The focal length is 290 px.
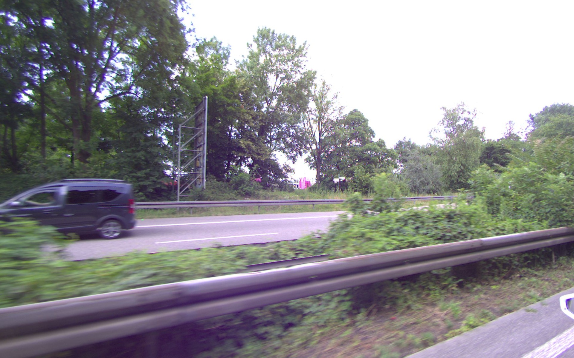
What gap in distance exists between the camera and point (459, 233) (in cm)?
430

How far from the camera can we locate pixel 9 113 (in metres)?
15.4

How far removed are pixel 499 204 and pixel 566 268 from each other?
57.8 inches

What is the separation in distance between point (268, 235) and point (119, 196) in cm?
489

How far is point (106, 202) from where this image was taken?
9.31 m

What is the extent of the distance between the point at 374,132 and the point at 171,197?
42.8 meters

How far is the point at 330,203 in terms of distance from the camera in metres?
21.9

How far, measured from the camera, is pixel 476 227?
14.4 feet

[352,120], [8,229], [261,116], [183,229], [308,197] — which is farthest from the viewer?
[352,120]

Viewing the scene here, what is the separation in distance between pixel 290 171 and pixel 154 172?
1567 centimetres

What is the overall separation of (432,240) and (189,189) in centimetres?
1455

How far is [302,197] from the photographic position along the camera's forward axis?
63.4 ft

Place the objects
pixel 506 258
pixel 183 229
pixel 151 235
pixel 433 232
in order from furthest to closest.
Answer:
pixel 183 229
pixel 151 235
pixel 506 258
pixel 433 232

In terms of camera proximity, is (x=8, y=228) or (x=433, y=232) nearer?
(x=8, y=228)

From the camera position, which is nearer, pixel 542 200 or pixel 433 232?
pixel 433 232

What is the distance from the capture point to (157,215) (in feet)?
32.4

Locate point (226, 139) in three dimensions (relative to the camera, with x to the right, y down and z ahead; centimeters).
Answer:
(-517, -330, 2443)

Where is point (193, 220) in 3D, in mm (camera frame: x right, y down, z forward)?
(-4195, 1676, 12882)

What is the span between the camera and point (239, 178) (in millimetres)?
20797

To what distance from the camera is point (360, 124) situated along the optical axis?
45075 mm

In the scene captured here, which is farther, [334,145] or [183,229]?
[334,145]

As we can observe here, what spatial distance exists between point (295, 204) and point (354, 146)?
25048mm

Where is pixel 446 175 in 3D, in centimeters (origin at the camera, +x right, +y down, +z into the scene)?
(2006, -68, 3758)
